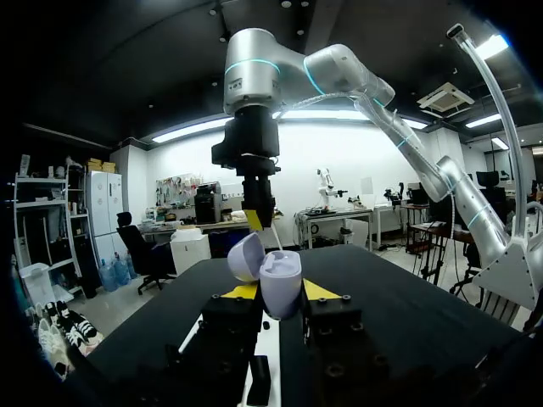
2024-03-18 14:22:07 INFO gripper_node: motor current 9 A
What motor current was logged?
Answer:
The logged motor current was 9 A.
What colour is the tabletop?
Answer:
The tabletop is black.
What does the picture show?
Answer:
A wide-angle view of a workshop or lab where a robot arm and a gripper are working around a small pale, open-lidded object above a black table.
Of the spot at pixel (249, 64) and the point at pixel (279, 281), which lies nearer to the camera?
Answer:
point at pixel (279, 281)
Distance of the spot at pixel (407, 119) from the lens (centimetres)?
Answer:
270.2
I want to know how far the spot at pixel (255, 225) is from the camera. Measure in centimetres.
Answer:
26.2
